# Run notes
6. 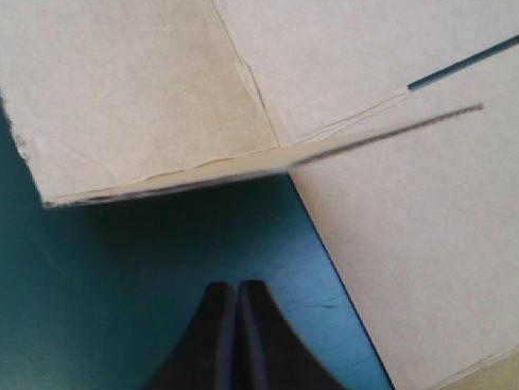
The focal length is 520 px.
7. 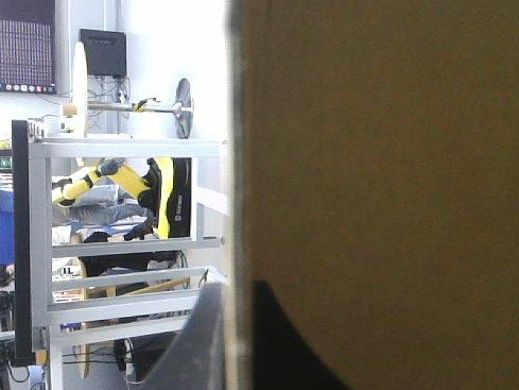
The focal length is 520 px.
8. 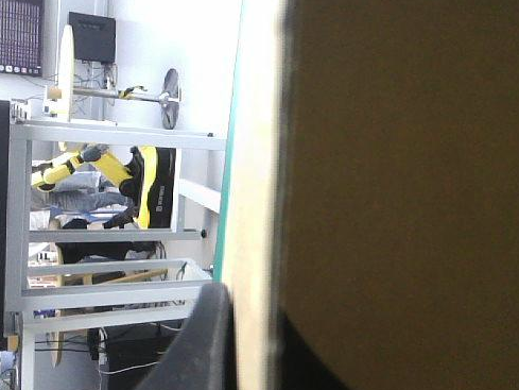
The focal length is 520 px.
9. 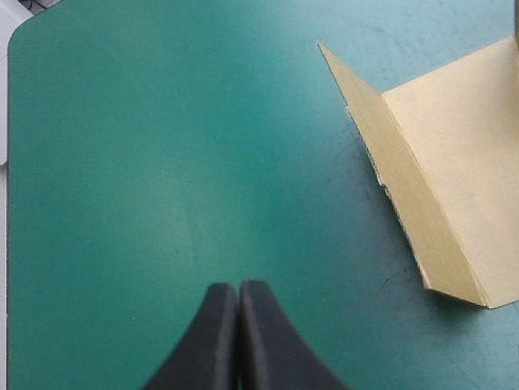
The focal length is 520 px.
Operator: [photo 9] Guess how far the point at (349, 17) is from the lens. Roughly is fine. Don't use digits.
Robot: Eighteen inches
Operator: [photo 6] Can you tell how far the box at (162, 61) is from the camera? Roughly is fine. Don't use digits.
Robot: Eight inches
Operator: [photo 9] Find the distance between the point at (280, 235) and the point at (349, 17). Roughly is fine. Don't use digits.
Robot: Eight inches
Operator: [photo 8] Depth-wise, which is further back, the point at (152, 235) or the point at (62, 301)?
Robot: The point at (152, 235)
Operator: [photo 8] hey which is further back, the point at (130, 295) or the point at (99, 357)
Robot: The point at (99, 357)
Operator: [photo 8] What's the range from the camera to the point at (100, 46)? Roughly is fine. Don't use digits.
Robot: Two hundred seventeen inches
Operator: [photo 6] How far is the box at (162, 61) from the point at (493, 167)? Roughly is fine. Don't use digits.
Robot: Five inches
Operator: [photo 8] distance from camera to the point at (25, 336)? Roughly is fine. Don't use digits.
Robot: Seventy-seven inches
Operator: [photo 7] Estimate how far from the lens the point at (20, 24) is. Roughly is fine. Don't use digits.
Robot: Two hundred seven inches
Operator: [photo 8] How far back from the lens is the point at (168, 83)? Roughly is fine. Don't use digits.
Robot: One hundred fifty-six inches
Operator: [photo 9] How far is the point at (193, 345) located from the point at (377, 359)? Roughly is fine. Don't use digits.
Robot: Eleven inches
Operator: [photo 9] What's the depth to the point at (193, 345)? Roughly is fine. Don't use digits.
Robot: Three inches
